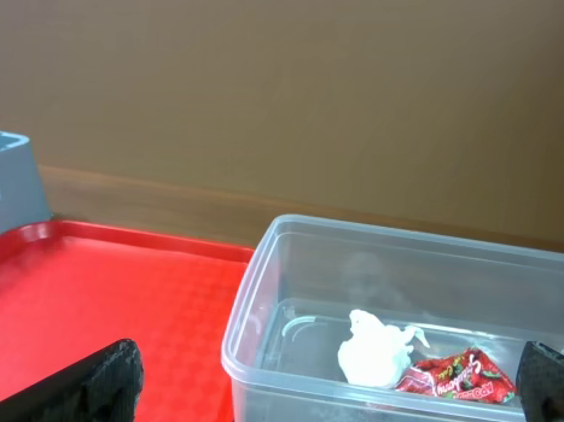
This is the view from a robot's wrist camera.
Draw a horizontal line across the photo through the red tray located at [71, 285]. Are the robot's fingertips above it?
No.
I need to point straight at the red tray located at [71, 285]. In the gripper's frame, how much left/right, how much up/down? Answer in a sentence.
The in-plane displacement from the gripper axis to the red tray located at [71, 285] amounts to 9.9 in left and 5.7 in down.
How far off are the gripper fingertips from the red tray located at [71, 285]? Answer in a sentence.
The gap from the gripper tips to the red tray located at [71, 285] is around 14.8 in.
